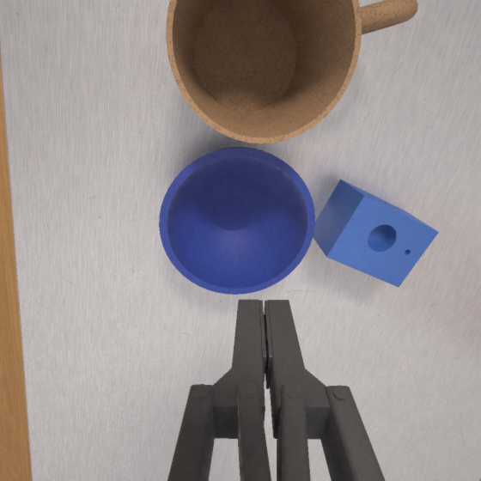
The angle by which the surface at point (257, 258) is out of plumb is 28°.
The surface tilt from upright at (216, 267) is 21°.
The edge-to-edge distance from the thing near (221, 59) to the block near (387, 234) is 7 centimetres.
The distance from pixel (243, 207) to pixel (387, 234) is 10 centimetres.
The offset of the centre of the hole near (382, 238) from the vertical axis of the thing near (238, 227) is 10 centimetres.
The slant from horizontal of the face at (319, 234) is 90°.
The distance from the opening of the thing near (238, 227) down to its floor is 5 centimetres.
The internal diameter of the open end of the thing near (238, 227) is 9 centimetres.
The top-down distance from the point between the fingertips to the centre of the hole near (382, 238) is 9 centimetres.
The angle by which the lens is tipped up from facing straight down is 24°.
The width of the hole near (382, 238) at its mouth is 2 centimetres.
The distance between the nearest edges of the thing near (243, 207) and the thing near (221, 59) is 1 centimetre.
